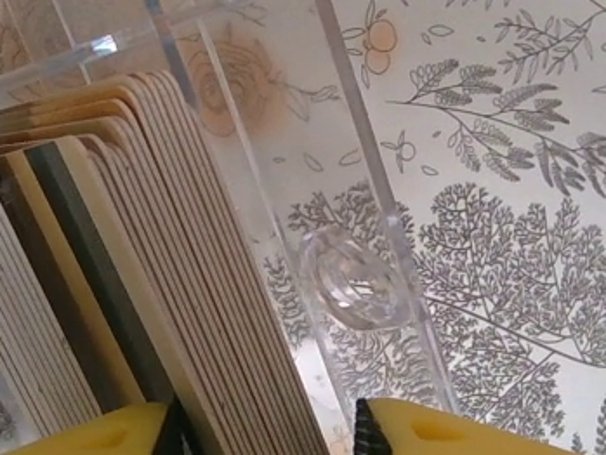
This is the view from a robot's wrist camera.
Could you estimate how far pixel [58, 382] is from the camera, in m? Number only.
0.097
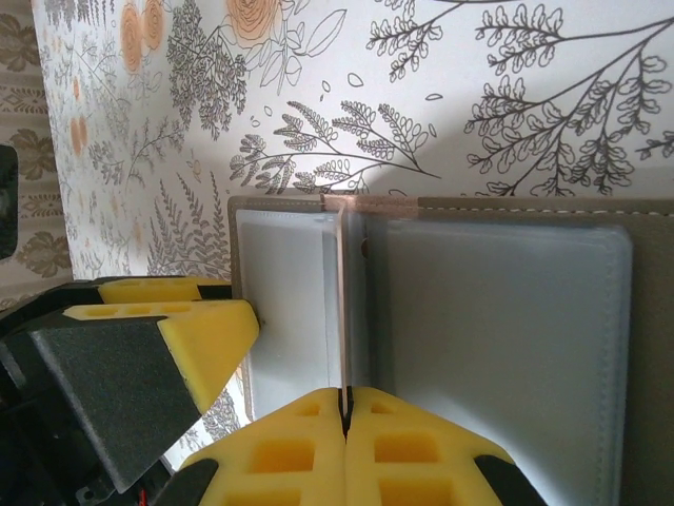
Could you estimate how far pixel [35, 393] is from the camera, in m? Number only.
0.123
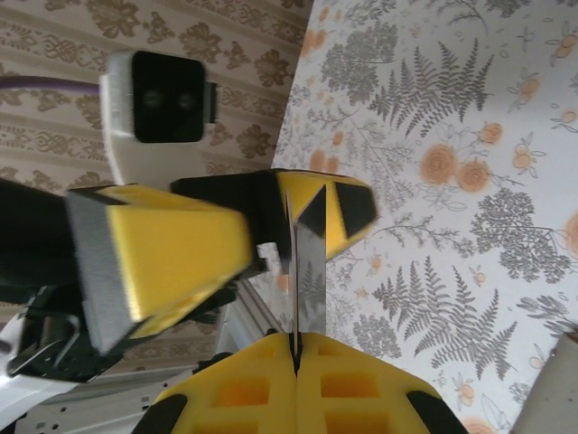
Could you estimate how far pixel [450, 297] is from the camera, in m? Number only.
0.328
